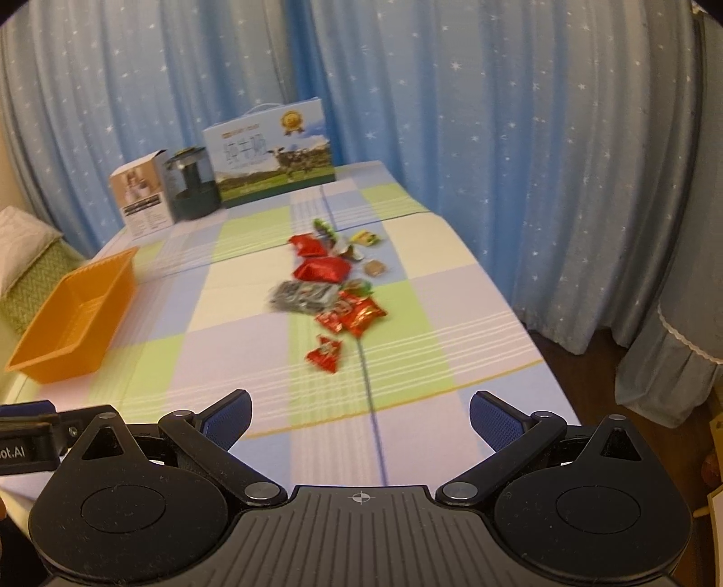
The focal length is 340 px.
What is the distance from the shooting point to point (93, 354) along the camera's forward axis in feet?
1.142

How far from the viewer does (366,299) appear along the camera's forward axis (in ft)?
1.202

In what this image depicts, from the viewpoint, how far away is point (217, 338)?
38.1 cm

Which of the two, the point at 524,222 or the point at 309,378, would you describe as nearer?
the point at 309,378

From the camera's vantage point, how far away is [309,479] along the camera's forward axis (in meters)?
0.238

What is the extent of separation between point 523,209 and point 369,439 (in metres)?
0.995

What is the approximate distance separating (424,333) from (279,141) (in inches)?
22.34

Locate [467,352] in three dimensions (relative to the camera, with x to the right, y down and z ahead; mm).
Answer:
(102, 39, 311)

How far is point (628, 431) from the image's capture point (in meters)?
0.066

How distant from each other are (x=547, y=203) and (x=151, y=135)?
4.412ft

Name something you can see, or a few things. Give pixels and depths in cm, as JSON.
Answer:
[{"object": "snacks", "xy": [332, 289], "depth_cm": 39.3}]

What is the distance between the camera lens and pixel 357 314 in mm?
354

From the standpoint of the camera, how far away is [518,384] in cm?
27.3

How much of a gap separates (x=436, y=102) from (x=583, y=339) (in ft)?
3.239

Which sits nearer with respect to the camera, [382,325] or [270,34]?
[382,325]

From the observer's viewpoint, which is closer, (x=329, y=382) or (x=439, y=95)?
(x=329, y=382)

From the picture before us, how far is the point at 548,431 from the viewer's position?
0.075 meters

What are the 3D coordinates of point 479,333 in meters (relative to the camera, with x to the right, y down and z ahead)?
(0.119, 0.021, 0.329)
